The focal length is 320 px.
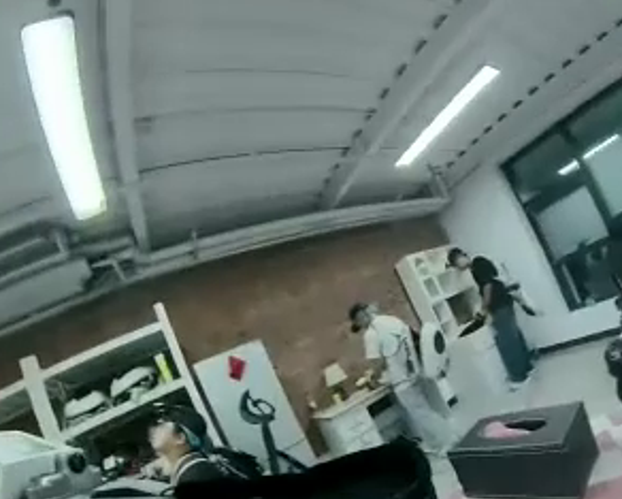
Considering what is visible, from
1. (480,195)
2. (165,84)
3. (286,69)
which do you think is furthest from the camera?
(480,195)

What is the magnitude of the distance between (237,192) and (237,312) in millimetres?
1116

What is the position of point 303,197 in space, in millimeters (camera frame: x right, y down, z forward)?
(-85, -571, 3686)

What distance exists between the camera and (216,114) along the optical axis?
2328mm

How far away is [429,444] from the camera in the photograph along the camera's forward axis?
233.8 centimetres

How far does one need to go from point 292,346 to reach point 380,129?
2.154 metres

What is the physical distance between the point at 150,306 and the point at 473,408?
341.8cm

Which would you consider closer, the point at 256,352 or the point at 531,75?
the point at 256,352

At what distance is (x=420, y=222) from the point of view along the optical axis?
14.835 feet

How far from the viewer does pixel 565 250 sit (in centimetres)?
319.9

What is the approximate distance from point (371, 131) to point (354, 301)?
5.738ft

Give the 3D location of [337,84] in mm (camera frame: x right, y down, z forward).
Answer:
(161, -1260, 2473)

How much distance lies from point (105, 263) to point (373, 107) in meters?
2.574

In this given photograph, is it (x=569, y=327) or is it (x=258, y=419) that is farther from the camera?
(x=569, y=327)

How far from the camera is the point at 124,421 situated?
6.382 feet

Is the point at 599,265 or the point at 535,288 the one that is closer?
the point at 599,265

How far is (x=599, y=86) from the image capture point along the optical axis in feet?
8.577

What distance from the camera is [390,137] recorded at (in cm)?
321.2

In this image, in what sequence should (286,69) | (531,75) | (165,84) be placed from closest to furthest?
(165,84)
(286,69)
(531,75)

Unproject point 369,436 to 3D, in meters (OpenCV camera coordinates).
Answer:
(0.450, 1.549, 2.350)

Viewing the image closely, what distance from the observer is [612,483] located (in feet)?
0.722

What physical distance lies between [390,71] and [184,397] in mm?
2914

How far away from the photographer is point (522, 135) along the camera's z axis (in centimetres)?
343.4
